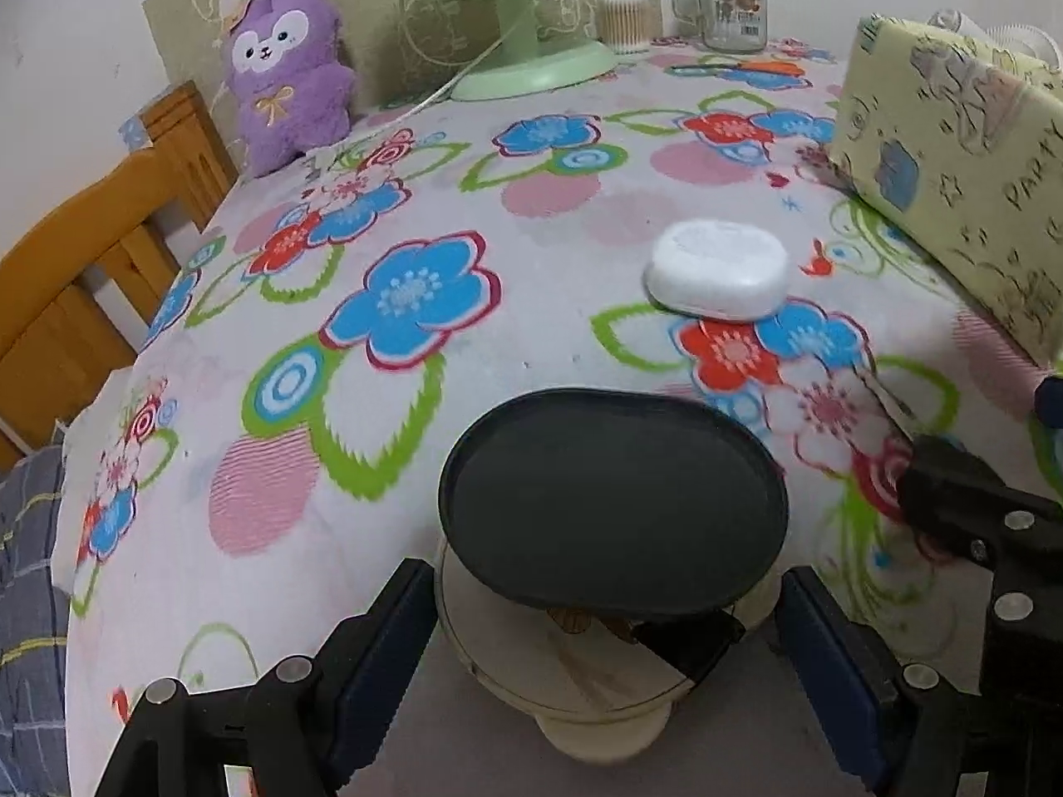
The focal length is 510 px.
Where along the depth axis is the black round lid located at <591, 500>, counting from the camera?
a) 320 millimetres b) 106 millimetres c) 556 millimetres d) 184 millimetres
Answer: b
distance camera the purple plush
a) 85 millimetres b) 333 millimetres c) 168 millimetres d) 661 millimetres
Answer: b
How long is it, the black round lid located at <591, 500>?
a) 125 millimetres b) 26 millimetres c) 74 millimetres d) 44 millimetres
Answer: c
Give me the direct distance from the purple plush located at <291, 87> to the black round lid located at <591, 500>.
a) 501 millimetres b) 1091 millimetres
Answer: a
